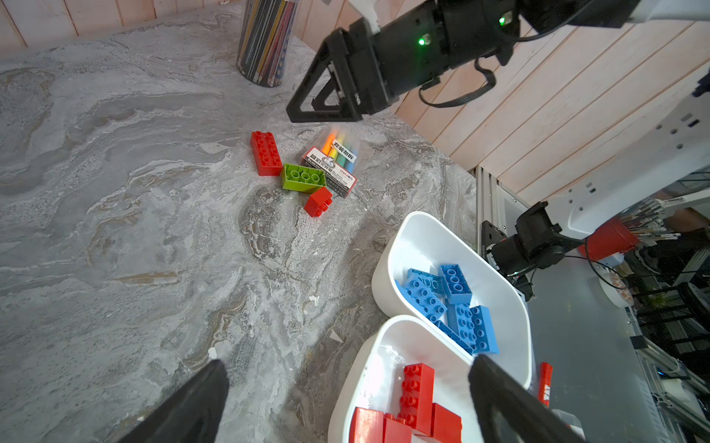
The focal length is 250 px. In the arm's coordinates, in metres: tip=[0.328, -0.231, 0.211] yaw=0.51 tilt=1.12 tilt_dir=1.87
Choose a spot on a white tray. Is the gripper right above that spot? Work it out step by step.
White tray: pixel (425, 246)
Going straight down, the gripper lands at: (264, 399)
Gap right in the picture ≈ 0.230 m
Gap up in the picture ≈ 0.207 m
Picture right, in the arm's axes = (cos(yaw), sin(yaw)) = (cos(0.51), sin(0.51)) = (0.873, 0.488)
Picture up, in the arm's axes = (-sin(yaw), cos(yaw)) = (-0.488, 0.873)
Move = gap right × picture right + gap up × picture up = 0.230 × (0.873, 0.488) + 0.207 × (-0.488, 0.873) = (0.100, 0.293) m
New position = tip + move = (0.328, -0.231) + (0.100, 0.293) = (0.428, 0.062) m
Distance to move = √(0.100² + 0.293²) = 0.310 m
Lined up (within 0.02 m)? 0.310 ≥ 0.02, so no
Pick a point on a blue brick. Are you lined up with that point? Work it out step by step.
Blue brick: pixel (457, 289)
Going straight down, the gripper lands at: (264, 399)
Gap right in the picture ≈ 0.258 m
Gap up in the picture ≈ 0.131 m
Picture right, in the arm's axes = (cos(yaw), sin(yaw)) = (cos(0.51), sin(0.51)) = (0.873, 0.488)
Picture up, in the arm's axes = (-sin(yaw), cos(yaw)) = (-0.488, 0.873)
Move = gap right × picture right + gap up × picture up = 0.258 × (0.873, 0.488) + 0.131 × (-0.488, 0.873) = (0.161, 0.240) m
New position = tip + move = (0.328, -0.231) + (0.161, 0.240) = (0.489, 0.009) m
Distance to move = √(0.161² + 0.240²) = 0.289 m
Lined up (within 0.02 m)? 0.289 ≥ 0.02, so no
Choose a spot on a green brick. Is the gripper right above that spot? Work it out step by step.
Green brick: pixel (301, 179)
Going straight down, the gripper lands at: (264, 399)
Gap right in the picture ≈ 0.004 m
Gap up in the picture ≈ 0.260 m
Picture right, in the arm's axes = (cos(yaw), sin(yaw)) = (cos(0.51), sin(0.51)) = (0.873, 0.488)
Picture up, in the arm's axes = (-sin(yaw), cos(yaw)) = (-0.488, 0.873)
Move = gap right × picture right + gap up × picture up = 0.004 × (0.873, 0.488) + 0.260 × (-0.488, 0.873) = (-0.123, 0.229) m
New position = tip + move = (0.328, -0.231) + (-0.123, 0.229) = (0.205, -0.002) m
Distance to move = √((-0.123)² + 0.229²) = 0.260 m
Lined up (within 0.02 m)? 0.260 ≥ 0.02, so no
